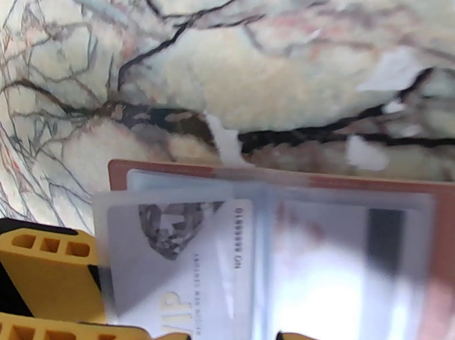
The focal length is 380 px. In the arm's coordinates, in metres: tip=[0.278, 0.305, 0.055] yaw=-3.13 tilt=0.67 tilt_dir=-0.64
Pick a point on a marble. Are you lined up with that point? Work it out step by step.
Marble: pixel (305, 8)
Where the gripper would land if lowered straight down: (320, 253)
Offset right in the picture ≈ -0.012 m
Offset up in the picture ≈ 0.094 m
Picture right, in the arm's axes = (cos(yaw), sin(yaw)) = (cos(-3.13), sin(-3.13)) = (-1.000, -0.012)
Picture up, in the arm's axes = (-sin(yaw), cos(yaw)) = (0.012, -1.000)
Move = offset right × picture right + offset up × picture up = -0.012 × (-1.000, -0.012) + 0.094 × (0.012, -1.000) = (0.013, -0.094) m
New position = tip + move = (0.278, 0.305) + (0.013, -0.094) = (0.291, 0.211) m
Length of the move = √(0.013² + (-0.094)²) = 0.095 m
Lined up (within 0.02 m)? 0.095 ≥ 0.02, so no
